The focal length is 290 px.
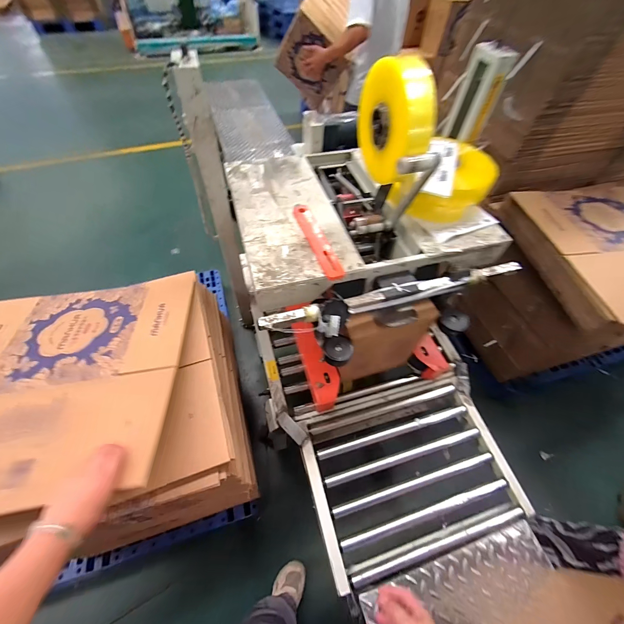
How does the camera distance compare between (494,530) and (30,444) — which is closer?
(30,444)

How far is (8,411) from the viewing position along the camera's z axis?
2.019ft

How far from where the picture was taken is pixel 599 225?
104.7 cm

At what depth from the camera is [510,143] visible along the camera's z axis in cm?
114.8

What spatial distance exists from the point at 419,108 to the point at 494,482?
102.2 cm

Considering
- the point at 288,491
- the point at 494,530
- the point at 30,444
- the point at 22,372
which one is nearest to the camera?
the point at 30,444

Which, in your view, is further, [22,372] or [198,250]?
[198,250]

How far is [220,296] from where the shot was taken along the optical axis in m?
1.700

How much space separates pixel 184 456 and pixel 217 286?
4.016 ft

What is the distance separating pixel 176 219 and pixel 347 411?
1831mm

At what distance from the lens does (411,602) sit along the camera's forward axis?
459mm

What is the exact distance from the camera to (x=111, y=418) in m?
0.604

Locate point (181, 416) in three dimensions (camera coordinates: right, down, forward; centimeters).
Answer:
(-31.1, 24.8, 70.2)

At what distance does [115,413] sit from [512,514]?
106.6 cm

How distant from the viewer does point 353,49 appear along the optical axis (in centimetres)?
161.7

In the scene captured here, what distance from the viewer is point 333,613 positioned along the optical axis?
1.031m

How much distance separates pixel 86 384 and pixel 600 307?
4.531 feet

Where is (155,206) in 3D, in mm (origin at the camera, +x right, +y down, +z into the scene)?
(-1116, -752, 2097)

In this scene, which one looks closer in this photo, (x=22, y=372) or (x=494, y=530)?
(x=22, y=372)

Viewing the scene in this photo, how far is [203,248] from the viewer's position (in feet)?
6.756

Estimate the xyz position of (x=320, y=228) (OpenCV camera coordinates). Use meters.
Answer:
(0.023, -0.218, 0.769)

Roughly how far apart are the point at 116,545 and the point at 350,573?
0.805 meters

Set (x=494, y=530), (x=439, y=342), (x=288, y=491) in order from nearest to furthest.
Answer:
(x=494, y=530)
(x=439, y=342)
(x=288, y=491)
